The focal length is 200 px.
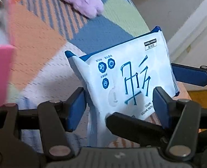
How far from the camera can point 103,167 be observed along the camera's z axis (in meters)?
0.06

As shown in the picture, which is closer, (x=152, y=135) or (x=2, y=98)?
(x=152, y=135)

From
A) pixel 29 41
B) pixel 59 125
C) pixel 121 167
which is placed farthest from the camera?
pixel 29 41

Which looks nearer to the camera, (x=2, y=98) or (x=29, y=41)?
(x=2, y=98)

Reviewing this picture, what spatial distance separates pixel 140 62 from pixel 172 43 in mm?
840

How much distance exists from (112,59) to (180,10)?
821 mm

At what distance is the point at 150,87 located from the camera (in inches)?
7.13

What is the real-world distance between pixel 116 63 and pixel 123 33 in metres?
0.26

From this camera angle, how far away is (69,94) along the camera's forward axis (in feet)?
0.89

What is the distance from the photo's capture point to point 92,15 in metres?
0.37

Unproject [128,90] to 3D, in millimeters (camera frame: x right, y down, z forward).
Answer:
(20, 5, 165)

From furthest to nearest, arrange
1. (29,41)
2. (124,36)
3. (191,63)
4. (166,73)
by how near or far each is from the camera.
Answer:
(191,63)
(124,36)
(29,41)
(166,73)

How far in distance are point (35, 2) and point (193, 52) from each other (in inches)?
35.36

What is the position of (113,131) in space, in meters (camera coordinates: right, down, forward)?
(0.007, 0.035, 0.150)

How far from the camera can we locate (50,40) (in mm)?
307

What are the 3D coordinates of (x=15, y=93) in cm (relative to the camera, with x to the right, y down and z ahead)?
(-10.7, 1.5, 23.7)

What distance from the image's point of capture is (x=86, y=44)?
0.34 meters

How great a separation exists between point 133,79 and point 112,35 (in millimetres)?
230

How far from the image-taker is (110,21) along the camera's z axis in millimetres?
402

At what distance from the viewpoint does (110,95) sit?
0.15m

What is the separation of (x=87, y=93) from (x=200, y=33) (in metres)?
0.93

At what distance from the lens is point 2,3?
22.5 centimetres

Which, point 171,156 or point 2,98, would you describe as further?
point 2,98
